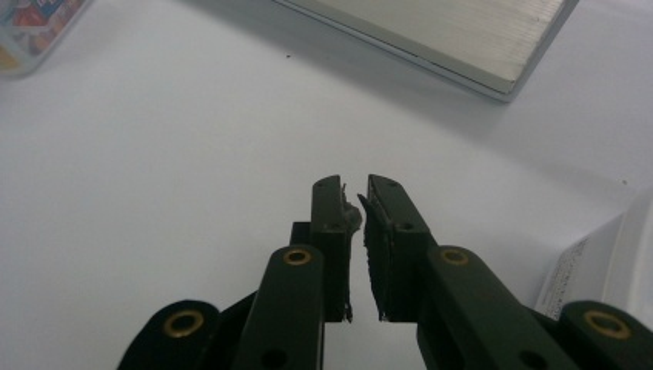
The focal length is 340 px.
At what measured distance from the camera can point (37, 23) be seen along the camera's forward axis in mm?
222

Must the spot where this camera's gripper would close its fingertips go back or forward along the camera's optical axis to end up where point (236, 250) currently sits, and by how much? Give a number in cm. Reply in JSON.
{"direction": "forward", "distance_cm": 5.0}

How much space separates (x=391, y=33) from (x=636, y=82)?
15.9 centimetres

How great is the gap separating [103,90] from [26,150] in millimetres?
56

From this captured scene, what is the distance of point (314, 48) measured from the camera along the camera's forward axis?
0.765ft

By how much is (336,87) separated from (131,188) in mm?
134

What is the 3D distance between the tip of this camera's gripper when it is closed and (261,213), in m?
0.07

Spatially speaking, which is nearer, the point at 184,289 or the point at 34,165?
the point at 184,289

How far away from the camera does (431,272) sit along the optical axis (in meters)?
0.07

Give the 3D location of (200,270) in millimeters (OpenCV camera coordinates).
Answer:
(-59, 41, 158)

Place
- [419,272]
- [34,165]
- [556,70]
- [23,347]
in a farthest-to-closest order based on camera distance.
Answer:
[556,70], [34,165], [23,347], [419,272]

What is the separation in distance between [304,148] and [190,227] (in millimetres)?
74

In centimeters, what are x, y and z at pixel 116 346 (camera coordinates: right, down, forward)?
(-9.0, 6.9, 14.3)

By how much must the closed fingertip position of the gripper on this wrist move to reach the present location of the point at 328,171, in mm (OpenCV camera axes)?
(-7, -13, 71)

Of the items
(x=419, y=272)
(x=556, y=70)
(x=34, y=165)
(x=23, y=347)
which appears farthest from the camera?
(x=556, y=70)

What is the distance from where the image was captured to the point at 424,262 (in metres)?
0.07

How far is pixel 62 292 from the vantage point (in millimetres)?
154

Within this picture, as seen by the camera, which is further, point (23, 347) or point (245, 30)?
point (245, 30)

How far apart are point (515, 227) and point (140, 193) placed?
0.19 meters

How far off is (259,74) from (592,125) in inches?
8.11

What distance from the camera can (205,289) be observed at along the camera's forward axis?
154 mm

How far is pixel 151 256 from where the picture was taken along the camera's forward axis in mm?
162

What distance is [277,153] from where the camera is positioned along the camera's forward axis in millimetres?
190

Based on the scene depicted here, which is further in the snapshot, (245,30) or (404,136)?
(245,30)

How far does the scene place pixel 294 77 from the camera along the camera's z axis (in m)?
0.22

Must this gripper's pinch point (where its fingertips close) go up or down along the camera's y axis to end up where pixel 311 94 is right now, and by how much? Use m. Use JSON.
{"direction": "up", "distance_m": 0.063}

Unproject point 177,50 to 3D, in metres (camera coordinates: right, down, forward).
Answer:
(-0.105, -0.095, 0.235)
